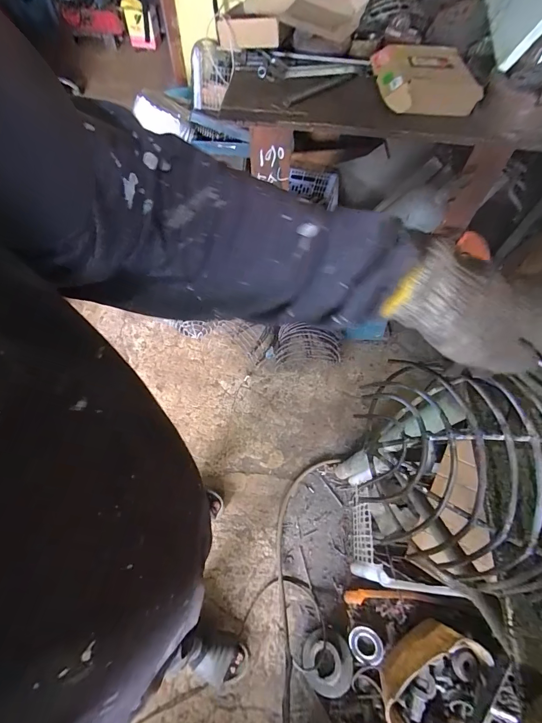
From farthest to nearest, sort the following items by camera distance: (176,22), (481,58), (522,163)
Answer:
(176,22) → (522,163) → (481,58)

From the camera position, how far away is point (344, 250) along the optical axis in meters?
0.24

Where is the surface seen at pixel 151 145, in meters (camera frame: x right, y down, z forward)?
(-0.080, -0.144, 0.220)

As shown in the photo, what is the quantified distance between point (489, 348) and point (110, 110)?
316 mm

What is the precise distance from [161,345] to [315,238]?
4.238ft

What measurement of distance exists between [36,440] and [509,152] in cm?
124.1

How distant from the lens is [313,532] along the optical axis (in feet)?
3.78

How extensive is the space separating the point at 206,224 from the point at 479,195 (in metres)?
1.19

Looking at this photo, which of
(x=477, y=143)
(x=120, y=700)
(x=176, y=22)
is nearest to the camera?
(x=120, y=700)

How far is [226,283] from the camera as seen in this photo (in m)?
0.28

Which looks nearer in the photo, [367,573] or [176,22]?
[367,573]

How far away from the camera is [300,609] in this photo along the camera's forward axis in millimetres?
1056

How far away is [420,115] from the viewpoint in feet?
3.13

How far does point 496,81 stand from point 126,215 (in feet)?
3.75

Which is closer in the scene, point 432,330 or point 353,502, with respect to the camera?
point 432,330

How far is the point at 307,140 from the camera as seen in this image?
1798 millimetres

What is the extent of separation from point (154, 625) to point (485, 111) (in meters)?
1.28

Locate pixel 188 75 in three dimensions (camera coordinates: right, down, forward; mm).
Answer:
(-402, -1394, 1597)

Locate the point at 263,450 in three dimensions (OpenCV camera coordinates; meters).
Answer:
(-0.032, 0.322, 1.264)

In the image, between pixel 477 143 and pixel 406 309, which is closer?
pixel 406 309

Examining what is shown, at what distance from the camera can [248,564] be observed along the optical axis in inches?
43.45

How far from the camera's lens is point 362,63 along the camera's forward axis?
1103mm

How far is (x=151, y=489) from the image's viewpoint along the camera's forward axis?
0.868 ft
